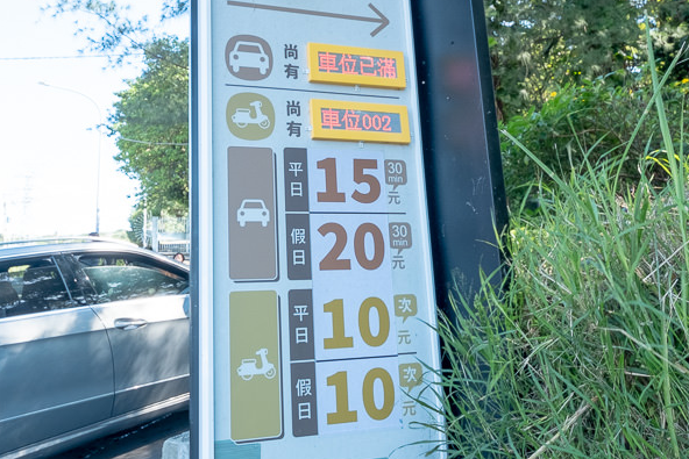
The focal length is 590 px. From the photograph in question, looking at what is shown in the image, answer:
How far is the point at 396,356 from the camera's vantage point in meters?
2.08

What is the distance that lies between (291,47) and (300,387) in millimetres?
1207

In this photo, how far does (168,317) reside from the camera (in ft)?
14.4

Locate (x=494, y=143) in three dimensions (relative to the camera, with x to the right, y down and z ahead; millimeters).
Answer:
(509, -298, 2004)

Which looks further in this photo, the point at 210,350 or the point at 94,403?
the point at 94,403

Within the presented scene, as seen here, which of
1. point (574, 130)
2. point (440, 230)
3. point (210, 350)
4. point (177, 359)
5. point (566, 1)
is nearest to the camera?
point (210, 350)

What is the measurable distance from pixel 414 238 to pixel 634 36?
207 inches

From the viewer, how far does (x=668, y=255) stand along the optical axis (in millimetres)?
1156

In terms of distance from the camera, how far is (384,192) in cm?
218

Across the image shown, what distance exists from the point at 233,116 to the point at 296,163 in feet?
0.90

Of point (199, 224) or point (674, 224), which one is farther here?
point (199, 224)

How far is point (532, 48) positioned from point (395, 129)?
509 cm

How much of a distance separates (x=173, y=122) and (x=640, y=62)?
6084mm

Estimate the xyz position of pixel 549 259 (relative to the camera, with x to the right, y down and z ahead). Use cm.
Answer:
(45, 6, 133)

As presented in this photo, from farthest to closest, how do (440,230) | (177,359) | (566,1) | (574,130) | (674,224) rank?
1. (566,1)
2. (177,359)
3. (574,130)
4. (440,230)
5. (674,224)

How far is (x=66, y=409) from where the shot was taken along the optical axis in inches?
148

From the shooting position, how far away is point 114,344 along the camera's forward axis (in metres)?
4.02

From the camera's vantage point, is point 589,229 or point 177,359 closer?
point 589,229

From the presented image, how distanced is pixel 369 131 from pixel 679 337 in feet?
4.36

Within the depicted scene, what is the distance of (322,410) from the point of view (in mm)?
1985

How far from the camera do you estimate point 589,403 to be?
46.0 inches

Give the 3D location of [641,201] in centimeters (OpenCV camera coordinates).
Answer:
(61, -6, 123)

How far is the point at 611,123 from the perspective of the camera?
3623 millimetres
